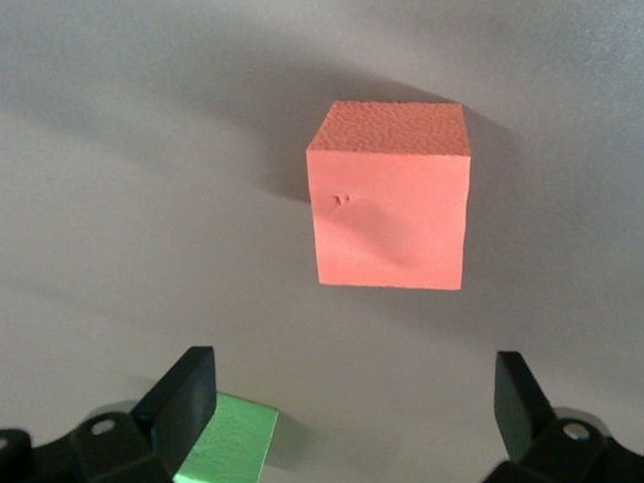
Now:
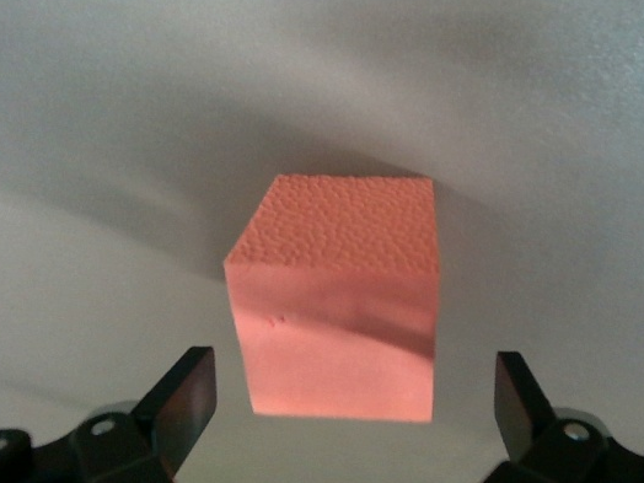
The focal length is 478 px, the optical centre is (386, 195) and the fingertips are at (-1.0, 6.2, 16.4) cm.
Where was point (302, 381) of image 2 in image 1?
[360, 252]
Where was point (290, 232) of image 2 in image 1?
[353, 134]
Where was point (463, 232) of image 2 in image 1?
[486, 150]
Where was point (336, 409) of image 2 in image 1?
[385, 279]
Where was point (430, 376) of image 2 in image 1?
[461, 249]
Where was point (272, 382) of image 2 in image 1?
[336, 252]
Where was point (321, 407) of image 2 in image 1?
[373, 277]
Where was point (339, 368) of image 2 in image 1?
[390, 239]
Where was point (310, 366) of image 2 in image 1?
[367, 238]
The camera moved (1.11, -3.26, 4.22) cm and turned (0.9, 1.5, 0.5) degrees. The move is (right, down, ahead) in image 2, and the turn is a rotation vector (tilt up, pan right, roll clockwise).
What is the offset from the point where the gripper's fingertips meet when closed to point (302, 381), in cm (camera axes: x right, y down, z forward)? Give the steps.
In image 1: (360, 252)
Lens distortion: small
With the camera's turn undone = (360, 252) rotated by (-0.9, -1.5, -0.5) degrees = (348, 260)
Parallax in y = 260 - 381 = -121 px
Pixels from centre = 260 - 195 = 65 px
Depth = (focal length * move down - pixels from centre * move ahead) / parallax = (478 * (-3.26) - 65 * 4.22) / (-121) = (-1558.28 - 274.3) / (-121) = -1832.58 / (-121) = 15.1 cm
Right of the camera = (x - centre x) * depth / focal length = (302 - 386) * 15.1 / 478 = -2.7 cm
Down from the camera = (y - centre y) * depth / focal length = (381 - 195) * 15.1 / 478 = 5.9 cm
Offset = (right, down, depth) - fingertips = (-2.7, 5.9, 15.1) - (-1.0, 6.2, 16.4) = (-1.7, -0.3, -1.3) cm
Between the fingers? yes
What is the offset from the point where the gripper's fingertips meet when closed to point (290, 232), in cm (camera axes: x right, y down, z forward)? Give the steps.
In image 1: (353, 134)
Lens distortion: small
With the camera's turn undone = (353, 134) rotated by (-0.9, -1.5, -0.5) degrees = (340, 142)
Parallax in y = 142 - 232 = -90 px
Pixels from centre = 142 - 195 = -53 px
Depth = (focal length * move down - pixels from centre * move ahead) / parallax = (478 * (-3.26) - (-53) * 4.22) / (-90) = (-1558.28 - (-223.66)) / (-90) = -1334.62 / (-90) = 14.8 cm
Right of the camera = (x - centre x) * depth / focal length = (290 - 386) * 14.8 / 478 = -3.0 cm
Down from the camera = (y - centre y) * depth / focal length = (232 - 195) * 14.8 / 478 = 1.1 cm
Offset = (right, down, depth) - fingertips = (-3.0, 1.1, 14.8) - (-1.0, 6.2, 16.4) = (-2.0, -5.1, -1.6) cm
Between the fingers? no
